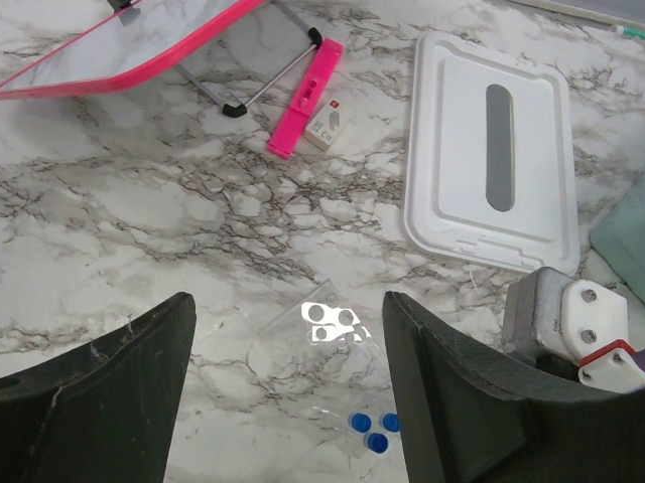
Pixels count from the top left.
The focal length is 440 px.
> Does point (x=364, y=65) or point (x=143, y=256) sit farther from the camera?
point (x=364, y=65)
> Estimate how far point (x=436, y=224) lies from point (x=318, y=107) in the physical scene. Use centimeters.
18.0
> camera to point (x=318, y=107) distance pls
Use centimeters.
47.8
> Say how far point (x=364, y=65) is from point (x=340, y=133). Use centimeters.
10.3
